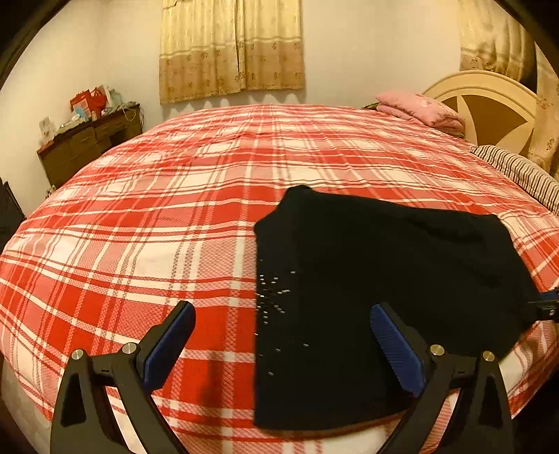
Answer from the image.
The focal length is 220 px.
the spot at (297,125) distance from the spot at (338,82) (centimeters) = 184.1
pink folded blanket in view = True.
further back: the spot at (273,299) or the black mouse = Not in the image.
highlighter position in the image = No highlighter in this image.
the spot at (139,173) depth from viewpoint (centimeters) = 34.1
